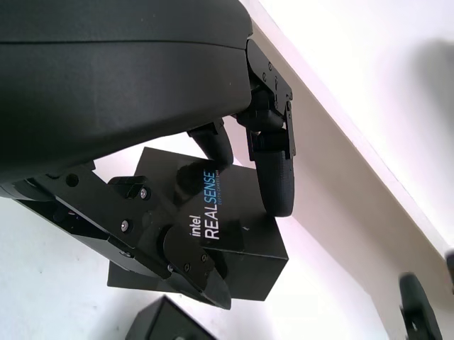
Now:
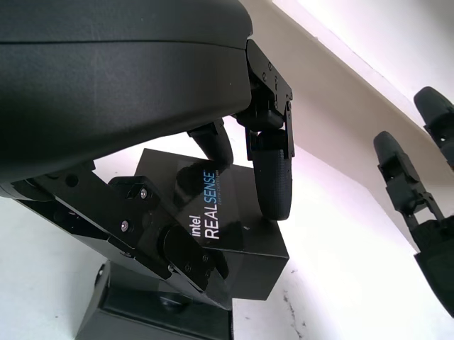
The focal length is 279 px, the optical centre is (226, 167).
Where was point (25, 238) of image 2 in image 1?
[48, 306]
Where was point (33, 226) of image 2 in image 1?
[57, 294]
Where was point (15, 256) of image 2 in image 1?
[35, 325]
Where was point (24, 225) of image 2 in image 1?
[50, 293]
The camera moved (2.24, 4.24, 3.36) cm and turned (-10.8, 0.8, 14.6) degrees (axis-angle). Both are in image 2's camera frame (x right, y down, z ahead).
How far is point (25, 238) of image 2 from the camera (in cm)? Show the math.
Same point in image 1: (48, 306)
Lens distortion: small
Corrected for the turn = (48, 306) rotated by (10.8, -0.8, -14.6) degrees = (89, 283)
Disparity in x = 89 - 25 = 64 px
Pixels from centre = 89 - 226 = -137 px
Depth = (focal length * move right - pixels from centre * move ahead) / disparity = (279 * 2.24 - (-137) * 3.36) / 64 = (624.96 - (-460.32)) / 64 = 1085.28 / 64 = 17.0 cm
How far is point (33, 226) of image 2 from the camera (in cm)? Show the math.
Same point in image 1: (57, 294)
Lens distortion: small
Corrected for the turn = (57, 294) rotated by (10.8, -0.8, -14.6) degrees = (93, 271)
Disparity in x = 93 - 33 = 60 px
Pixels from centre = 93 - 226 = -133 px
Depth = (focal length * move right - pixels from centre * move ahead) / disparity = (279 * 2.24 - (-133) * 3.36) / 60 = (624.96 - (-446.88)) / 60 = 1071.84 / 60 = 17.9 cm
